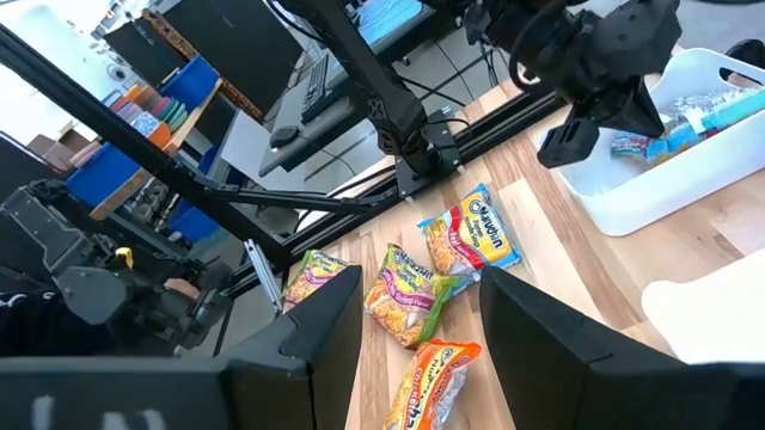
- gap between jaw tips and the orange-red Maruchan noodle packet at pixel (x=434, y=376)?
- around 12.0 inches
